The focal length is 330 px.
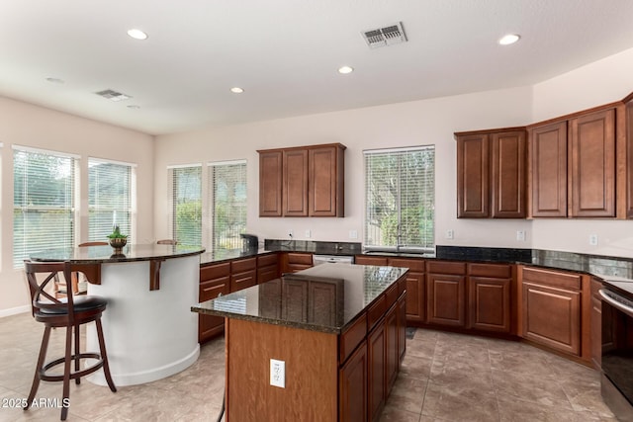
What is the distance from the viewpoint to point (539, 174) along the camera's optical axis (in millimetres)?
3588

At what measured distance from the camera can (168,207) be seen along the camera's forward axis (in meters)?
6.46

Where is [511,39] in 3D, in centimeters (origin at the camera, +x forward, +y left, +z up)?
(290, -174, 153)

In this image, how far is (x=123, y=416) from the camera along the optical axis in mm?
2271

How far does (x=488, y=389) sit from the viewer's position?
264 cm

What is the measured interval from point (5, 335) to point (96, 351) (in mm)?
1919

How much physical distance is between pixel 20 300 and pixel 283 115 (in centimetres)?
464

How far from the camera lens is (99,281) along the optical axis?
2639 mm

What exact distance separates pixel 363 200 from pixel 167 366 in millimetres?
3210

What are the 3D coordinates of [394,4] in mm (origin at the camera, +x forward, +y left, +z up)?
(2441, -580, 1545)

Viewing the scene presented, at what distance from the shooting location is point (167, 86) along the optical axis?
402 cm

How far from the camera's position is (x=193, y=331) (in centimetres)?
312

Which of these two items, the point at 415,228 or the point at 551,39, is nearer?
the point at 551,39

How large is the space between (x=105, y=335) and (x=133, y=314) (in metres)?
0.29

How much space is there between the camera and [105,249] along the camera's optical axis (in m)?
3.14

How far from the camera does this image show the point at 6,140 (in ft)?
14.6

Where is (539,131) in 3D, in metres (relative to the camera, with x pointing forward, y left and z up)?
(3.60, -2.46, 0.87)

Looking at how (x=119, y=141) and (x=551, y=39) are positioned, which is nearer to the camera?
(x=551, y=39)

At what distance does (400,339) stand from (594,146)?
261cm

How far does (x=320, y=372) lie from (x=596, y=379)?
2852 millimetres

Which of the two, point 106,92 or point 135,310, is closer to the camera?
point 135,310

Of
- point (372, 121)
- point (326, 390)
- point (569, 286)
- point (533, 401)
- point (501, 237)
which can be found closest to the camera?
point (326, 390)

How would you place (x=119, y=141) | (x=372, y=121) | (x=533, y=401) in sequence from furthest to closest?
(x=119, y=141), (x=372, y=121), (x=533, y=401)
